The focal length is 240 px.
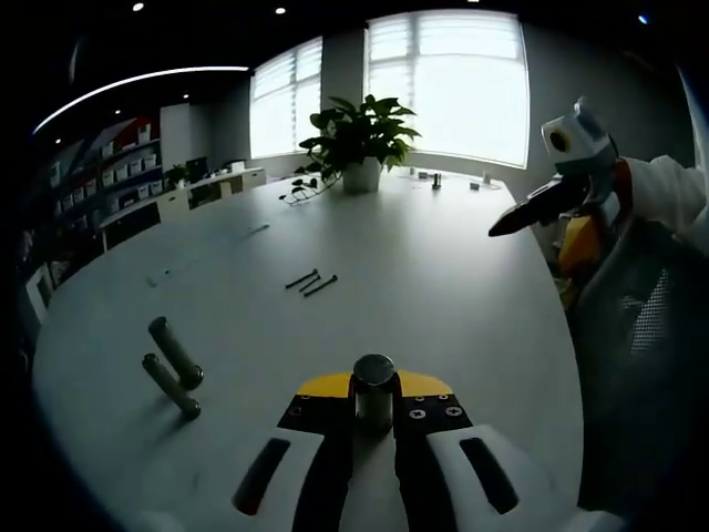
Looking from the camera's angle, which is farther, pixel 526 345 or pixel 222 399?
pixel 526 345

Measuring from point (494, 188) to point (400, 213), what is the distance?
2.908ft

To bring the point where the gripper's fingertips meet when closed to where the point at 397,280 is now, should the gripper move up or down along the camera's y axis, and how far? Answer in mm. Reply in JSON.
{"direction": "up", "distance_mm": 45}

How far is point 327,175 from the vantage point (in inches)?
26.60

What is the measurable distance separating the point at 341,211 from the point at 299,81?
3.319 m

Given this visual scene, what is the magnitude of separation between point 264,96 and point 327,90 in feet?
5.073

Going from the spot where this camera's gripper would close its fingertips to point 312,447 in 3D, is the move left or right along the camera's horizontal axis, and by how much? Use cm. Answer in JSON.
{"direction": "left", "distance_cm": 2.0}

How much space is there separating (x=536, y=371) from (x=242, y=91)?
516.4 cm

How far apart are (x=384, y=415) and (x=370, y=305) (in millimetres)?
141

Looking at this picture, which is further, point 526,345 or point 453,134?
point 453,134

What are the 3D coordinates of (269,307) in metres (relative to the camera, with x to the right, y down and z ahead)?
(-0.112, 0.042, 0.243)

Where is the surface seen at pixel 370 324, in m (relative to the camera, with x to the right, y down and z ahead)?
(0.001, 0.053, 0.225)

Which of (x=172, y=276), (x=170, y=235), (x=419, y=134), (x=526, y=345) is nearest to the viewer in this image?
(x=526, y=345)

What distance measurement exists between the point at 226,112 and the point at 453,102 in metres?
4.438

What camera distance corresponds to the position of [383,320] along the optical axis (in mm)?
230

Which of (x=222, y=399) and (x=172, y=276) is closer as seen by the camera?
(x=222, y=399)

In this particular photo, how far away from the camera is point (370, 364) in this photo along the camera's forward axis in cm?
11.1

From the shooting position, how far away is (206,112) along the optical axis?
3.408 metres

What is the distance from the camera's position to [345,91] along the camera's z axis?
2.158 m

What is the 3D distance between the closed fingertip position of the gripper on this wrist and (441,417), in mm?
53

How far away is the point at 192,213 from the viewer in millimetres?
686

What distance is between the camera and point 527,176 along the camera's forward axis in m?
1.714

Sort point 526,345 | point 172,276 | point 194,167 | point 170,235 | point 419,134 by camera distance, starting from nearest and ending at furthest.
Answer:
1. point 526,345
2. point 172,276
3. point 170,235
4. point 419,134
5. point 194,167

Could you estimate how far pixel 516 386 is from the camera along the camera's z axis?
0.492 feet

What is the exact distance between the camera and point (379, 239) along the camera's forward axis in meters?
0.411

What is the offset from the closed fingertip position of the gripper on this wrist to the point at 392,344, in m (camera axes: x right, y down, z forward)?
(0.017, 0.008, 0.087)

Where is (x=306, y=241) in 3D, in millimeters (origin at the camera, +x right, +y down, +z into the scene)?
(-115, -52, 408)
